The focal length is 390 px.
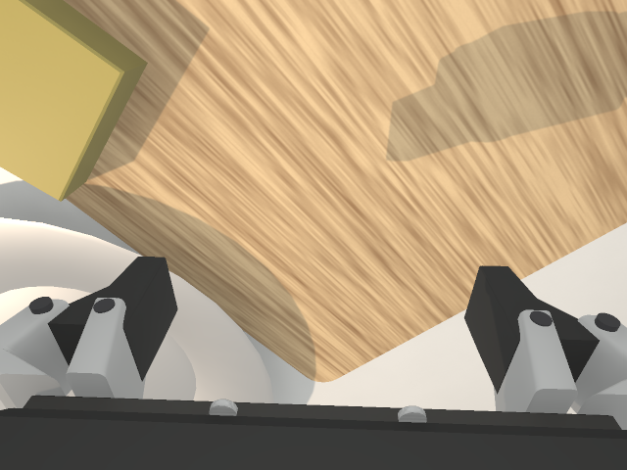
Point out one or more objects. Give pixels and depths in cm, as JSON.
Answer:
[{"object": "box", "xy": [59, 92], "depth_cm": 12.6}]

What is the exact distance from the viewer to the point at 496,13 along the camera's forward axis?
0.13m

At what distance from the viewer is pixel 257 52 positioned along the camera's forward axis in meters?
0.14

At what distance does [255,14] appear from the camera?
0.426 ft

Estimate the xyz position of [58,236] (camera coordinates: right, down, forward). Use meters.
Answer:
(-0.106, 0.001, 0.160)

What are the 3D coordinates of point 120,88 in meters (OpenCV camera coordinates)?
(-0.064, -0.049, 0.129)

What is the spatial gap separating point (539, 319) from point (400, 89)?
93mm

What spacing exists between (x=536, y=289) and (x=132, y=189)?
0.19 m

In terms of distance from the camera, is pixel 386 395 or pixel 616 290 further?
pixel 386 395

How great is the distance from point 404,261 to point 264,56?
4.22 inches

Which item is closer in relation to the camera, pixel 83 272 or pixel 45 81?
pixel 45 81

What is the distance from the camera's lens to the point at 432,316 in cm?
20.0

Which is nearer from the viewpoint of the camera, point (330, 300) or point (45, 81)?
point (45, 81)

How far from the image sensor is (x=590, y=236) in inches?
6.77

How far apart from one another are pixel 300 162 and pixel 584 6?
10.9 centimetres

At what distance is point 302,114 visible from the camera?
0.15m

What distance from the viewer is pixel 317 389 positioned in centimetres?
23.6

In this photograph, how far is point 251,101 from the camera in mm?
145
